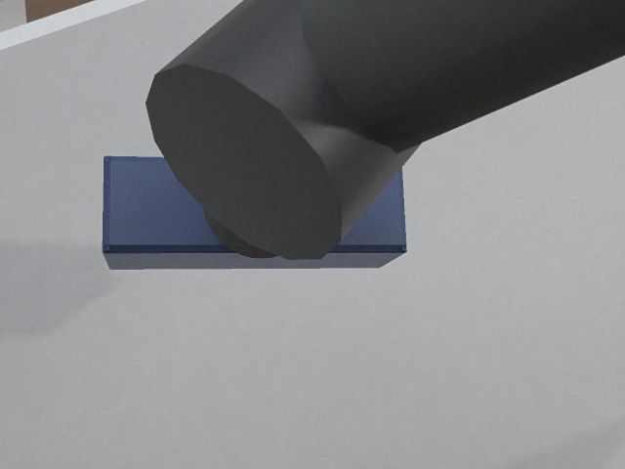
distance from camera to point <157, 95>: 7.8 inches.
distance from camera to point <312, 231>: 7.8 inches.
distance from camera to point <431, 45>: 6.4 inches.
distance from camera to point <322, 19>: 7.1 inches.
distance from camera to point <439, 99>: 6.8 inches.
